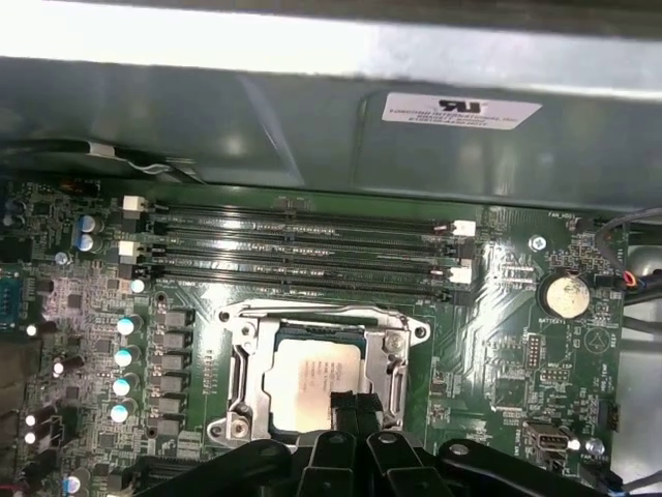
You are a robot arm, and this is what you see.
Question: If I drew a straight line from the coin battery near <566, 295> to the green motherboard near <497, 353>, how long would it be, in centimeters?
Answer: 4.2 centimeters

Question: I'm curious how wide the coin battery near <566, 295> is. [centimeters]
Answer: 2.1 centimeters

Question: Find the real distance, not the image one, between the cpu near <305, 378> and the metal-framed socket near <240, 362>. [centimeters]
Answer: 3.2 centimeters

